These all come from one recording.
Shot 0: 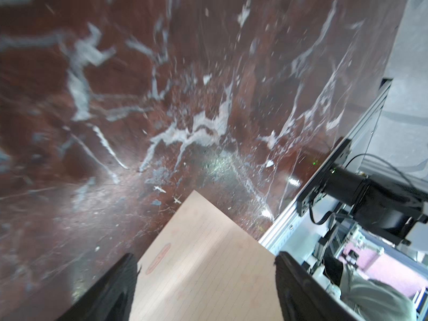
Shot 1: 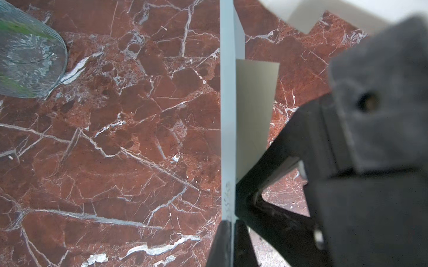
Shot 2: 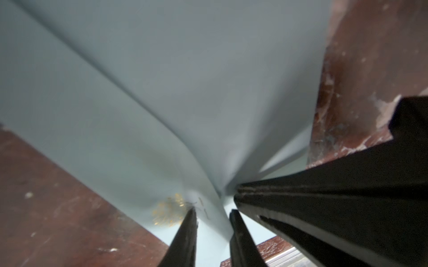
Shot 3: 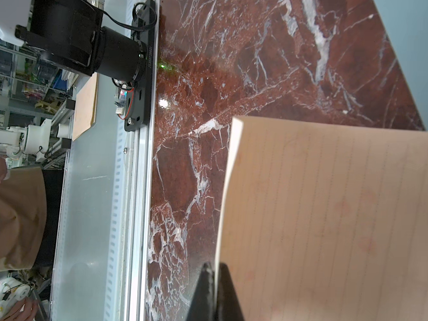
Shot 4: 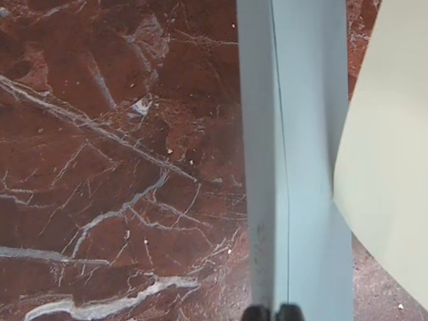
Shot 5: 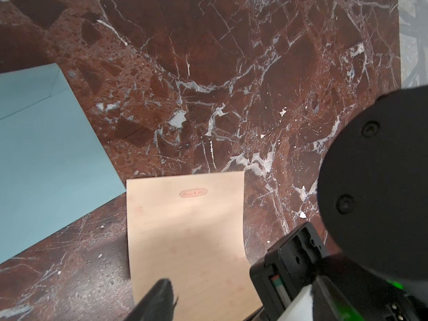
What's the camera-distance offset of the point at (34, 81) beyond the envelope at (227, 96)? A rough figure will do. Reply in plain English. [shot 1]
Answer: The point at (34, 81) is farther by 0.25 m.
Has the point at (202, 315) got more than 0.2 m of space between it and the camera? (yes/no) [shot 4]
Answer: yes
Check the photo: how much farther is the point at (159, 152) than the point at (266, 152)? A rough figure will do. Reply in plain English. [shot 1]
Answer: Estimated 0.23 m.
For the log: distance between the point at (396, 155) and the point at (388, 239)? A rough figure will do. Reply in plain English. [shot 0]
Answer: My estimate is 0.43 m.
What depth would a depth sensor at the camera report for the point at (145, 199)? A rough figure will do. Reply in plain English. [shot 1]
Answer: It's 0.32 m away.
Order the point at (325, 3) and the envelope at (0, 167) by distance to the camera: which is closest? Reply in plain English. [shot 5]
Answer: The envelope at (0, 167), I think.
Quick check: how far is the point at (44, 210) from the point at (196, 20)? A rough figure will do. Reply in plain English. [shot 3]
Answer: Just about 0.87 m.
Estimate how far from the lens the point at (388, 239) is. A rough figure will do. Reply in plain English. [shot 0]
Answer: 0.32 m or so.
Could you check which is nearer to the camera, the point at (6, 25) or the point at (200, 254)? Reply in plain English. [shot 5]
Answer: The point at (6, 25) sits closer.
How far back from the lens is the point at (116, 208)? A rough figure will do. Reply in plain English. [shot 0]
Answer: Looks like 0.12 m.
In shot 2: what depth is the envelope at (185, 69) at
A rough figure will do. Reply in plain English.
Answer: 0.05 m or so.
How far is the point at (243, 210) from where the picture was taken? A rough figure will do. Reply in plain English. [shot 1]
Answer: Roughly 0.11 m from the viewpoint.
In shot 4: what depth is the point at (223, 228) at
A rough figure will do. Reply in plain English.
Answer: Approximately 0.30 m.
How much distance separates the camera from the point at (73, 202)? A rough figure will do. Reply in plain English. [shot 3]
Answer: Somewhere near 0.59 m.
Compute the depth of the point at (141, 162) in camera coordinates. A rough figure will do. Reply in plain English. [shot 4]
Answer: I'd estimate 0.30 m.
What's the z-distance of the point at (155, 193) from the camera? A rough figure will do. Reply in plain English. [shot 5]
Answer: Estimated at 0.25 m.
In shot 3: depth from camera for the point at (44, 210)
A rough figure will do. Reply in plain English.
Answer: I'd say 0.80 m.
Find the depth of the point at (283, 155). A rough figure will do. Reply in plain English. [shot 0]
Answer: Estimated at 0.26 m.
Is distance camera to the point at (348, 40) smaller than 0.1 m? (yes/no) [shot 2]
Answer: yes
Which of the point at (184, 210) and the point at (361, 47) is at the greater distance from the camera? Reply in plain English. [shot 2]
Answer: The point at (184, 210) is further.
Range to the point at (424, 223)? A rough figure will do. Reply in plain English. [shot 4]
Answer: That's 0.15 m.
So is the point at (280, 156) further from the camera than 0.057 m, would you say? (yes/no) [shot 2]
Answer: yes
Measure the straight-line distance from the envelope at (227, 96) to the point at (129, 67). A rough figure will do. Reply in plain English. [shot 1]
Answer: Just about 0.31 m.
